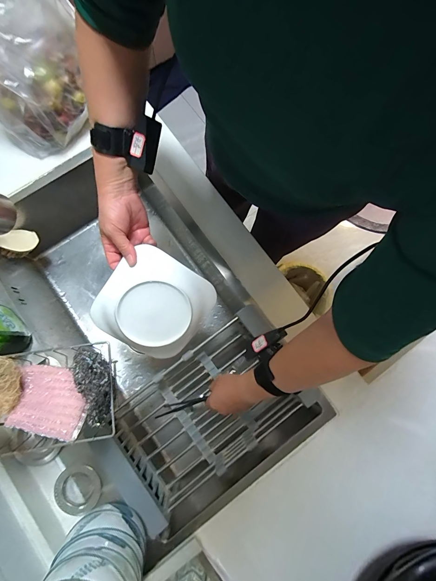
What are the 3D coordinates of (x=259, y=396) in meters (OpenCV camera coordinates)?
(0.066, 0.169, 0.451)

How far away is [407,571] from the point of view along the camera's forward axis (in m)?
0.38

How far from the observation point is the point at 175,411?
1.900 ft

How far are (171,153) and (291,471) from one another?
631 mm

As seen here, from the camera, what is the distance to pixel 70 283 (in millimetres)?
740

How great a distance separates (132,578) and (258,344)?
0.34m

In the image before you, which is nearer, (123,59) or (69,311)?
(123,59)

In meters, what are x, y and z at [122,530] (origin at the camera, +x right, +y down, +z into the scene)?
(-0.135, 0.342, 0.402)

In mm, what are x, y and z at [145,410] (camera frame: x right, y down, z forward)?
(-172, 284, 671)

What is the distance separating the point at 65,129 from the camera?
556 mm

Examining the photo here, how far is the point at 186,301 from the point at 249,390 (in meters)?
0.18

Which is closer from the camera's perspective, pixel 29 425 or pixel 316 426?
pixel 29 425

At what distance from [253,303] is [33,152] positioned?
0.55 meters

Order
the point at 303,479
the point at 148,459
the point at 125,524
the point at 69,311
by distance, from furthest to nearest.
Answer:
the point at 69,311 > the point at 148,459 > the point at 303,479 > the point at 125,524

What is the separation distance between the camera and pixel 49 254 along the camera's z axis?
74.5 cm

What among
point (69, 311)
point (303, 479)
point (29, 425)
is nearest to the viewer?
point (29, 425)

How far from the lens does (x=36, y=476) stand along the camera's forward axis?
0.48 m

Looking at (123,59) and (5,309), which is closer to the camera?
(123,59)

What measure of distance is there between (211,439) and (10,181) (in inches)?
28.51

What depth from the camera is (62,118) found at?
1.779ft

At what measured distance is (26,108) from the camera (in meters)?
0.52

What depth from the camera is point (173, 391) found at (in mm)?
591

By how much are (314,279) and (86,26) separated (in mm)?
1001
